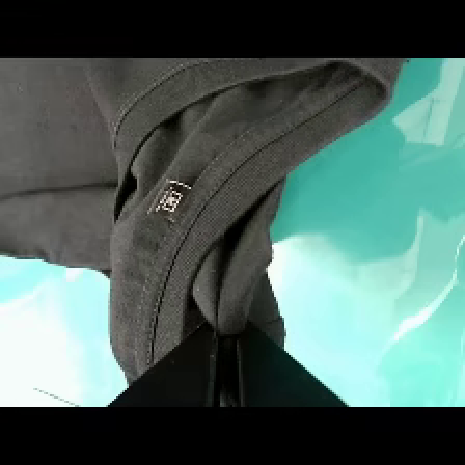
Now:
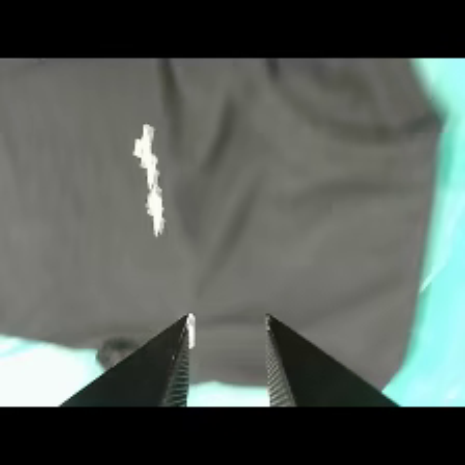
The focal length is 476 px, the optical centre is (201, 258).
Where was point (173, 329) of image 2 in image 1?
on the gripper
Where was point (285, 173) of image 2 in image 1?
out of view
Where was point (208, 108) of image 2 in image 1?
out of view
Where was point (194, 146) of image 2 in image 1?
out of view
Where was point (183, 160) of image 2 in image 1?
out of view
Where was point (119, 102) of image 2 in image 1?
out of view
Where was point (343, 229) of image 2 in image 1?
out of view
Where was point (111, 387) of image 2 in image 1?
on the gripper
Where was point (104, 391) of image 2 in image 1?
on the gripper
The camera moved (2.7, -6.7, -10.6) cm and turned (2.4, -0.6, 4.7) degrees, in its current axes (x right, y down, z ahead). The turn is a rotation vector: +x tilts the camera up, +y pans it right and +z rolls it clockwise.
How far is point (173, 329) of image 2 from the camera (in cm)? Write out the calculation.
Same point in image 1: it moves with the camera, so can't triangulate
Depth by eye ≈ 15.4 cm
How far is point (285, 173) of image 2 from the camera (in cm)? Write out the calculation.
Same point in image 1: out of view, so can't triangulate
Depth by eye ≈ 32.8 cm
